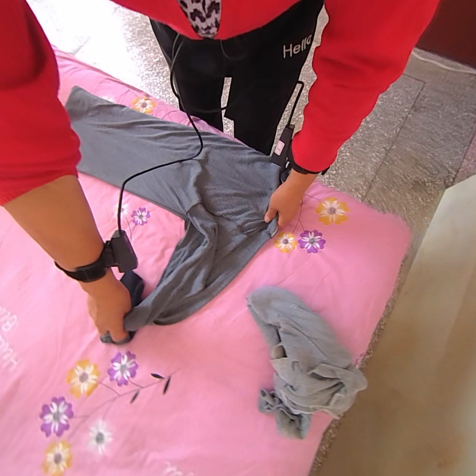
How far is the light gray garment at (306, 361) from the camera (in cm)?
42.0
